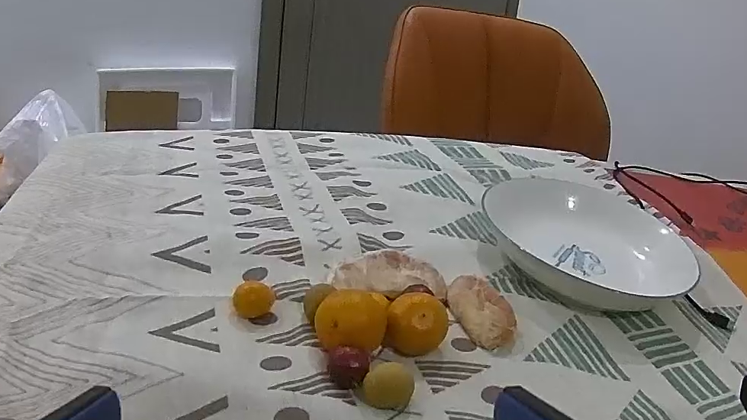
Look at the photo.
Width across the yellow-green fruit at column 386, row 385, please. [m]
0.028 metres
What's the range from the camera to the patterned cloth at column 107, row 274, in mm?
387 millimetres
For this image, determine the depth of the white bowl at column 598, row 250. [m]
0.483 metres
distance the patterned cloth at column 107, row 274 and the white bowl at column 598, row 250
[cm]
42.5 centimetres
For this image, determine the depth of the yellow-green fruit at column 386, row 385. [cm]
30.0 centimetres
